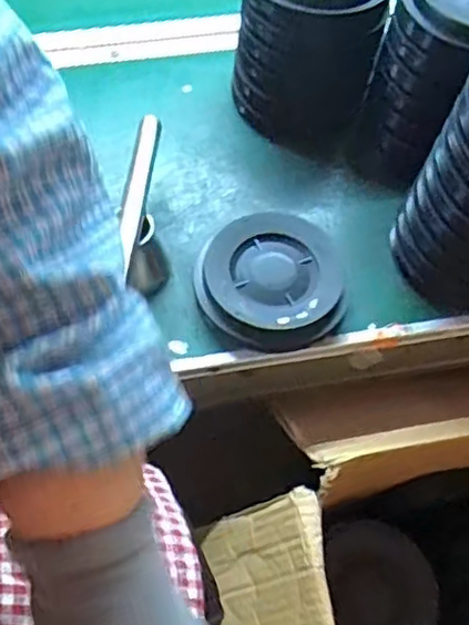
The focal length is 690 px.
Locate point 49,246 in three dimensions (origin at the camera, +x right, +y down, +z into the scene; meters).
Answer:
(-0.058, -0.021, 0.216)

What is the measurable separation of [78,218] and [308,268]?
0.34 meters

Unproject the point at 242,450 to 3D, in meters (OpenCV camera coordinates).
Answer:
(0.008, 0.144, 0.712)

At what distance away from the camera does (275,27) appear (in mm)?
593

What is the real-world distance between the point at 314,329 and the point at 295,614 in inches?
8.16

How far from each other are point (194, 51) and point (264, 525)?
1.490 feet

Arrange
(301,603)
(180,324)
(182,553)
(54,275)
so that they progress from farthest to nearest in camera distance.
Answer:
(180,324), (301,603), (182,553), (54,275)

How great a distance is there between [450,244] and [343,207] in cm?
12.7

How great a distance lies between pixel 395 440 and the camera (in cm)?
54.3

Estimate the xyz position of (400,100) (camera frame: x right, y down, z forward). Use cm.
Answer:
(14.4, -18.4, 61.3)

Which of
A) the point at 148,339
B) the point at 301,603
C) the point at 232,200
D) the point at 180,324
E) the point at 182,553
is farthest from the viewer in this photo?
the point at 232,200

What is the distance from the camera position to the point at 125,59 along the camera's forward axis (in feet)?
2.22

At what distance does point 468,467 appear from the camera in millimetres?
662

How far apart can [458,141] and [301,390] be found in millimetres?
283

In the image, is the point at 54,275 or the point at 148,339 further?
the point at 148,339

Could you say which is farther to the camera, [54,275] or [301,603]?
[301,603]

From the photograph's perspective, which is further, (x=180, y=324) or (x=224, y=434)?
(x=224, y=434)

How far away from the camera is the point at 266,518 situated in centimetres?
52.9

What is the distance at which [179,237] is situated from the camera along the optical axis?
0.58 meters

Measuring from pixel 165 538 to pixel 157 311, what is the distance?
0.663 feet

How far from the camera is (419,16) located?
0.55 m

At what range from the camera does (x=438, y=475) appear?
67.2 cm

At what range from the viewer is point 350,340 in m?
0.55
